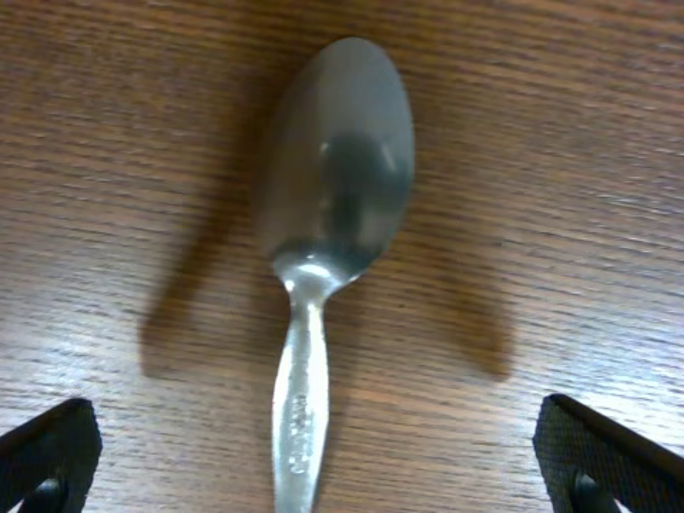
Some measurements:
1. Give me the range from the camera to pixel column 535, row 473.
approx. 0.116 m
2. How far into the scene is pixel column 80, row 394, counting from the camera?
approx. 0.108 m
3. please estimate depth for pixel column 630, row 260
approx. 0.098 m
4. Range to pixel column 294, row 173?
approx. 0.076 m
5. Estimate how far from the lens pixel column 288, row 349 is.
approx. 0.093 m
